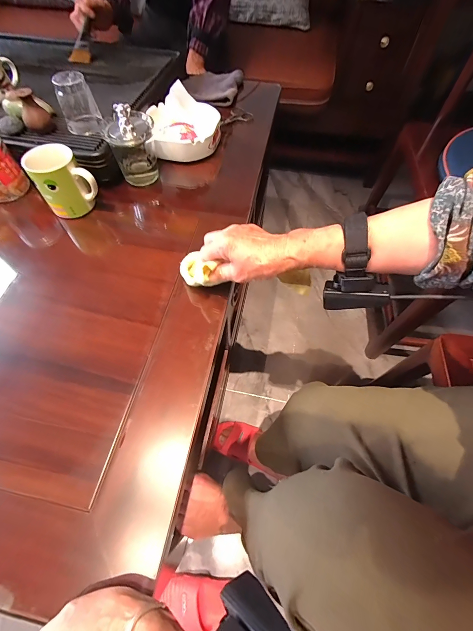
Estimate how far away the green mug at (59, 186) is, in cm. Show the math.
Opposite edges: (39, 145), (87, 214)
True size ≈ 13.9 cm
Size in the image = √((87 − 39)² + (214 − 145)²) = 84 px
Focal length ≈ 280 px
Depth = focal length × true size / size in the image = 280 × 13.9 / 84 = 46.3 cm
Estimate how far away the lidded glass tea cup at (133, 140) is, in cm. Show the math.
Opposite edges: (127, 104), (135, 187)
True size ≈ 15.0 cm
Size in the image = √((135 − 127)² + (187 − 104)²) = 83 px
Depth = focal length × true size / size in the image = 280 × 15.0 / 83 = 50.6 cm
